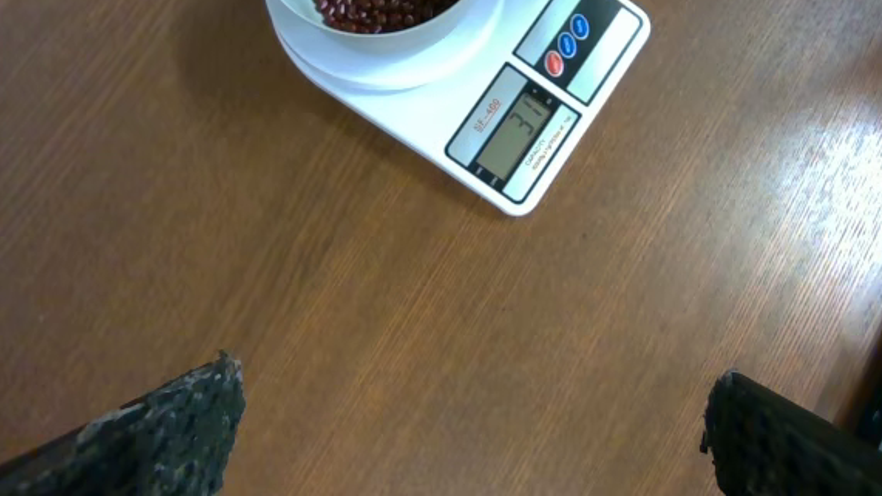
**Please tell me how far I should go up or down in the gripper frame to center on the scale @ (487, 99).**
0.2 in up

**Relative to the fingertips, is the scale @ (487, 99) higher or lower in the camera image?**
higher

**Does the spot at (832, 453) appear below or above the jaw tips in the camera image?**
below

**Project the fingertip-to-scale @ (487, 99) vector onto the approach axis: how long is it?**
8.9 in

